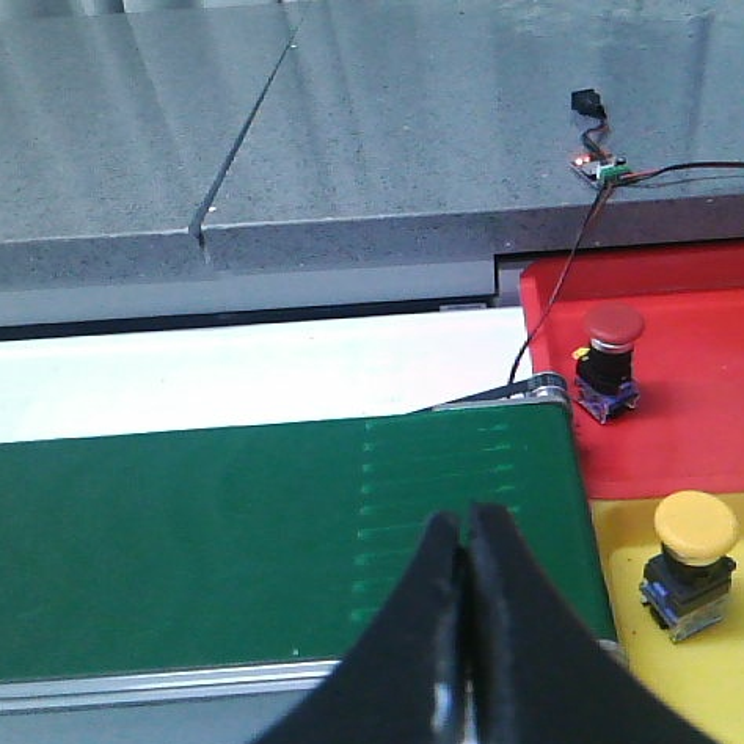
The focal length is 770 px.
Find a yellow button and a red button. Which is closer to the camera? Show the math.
Yellow button: pixel (696, 525), depth ≈ 35.7 cm
Red button: pixel (612, 322), depth ≈ 47.9 cm
Depths: 35.7 < 47.9
Closer: yellow button
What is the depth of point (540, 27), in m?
0.89
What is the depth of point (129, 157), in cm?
68.2
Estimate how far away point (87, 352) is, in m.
0.61
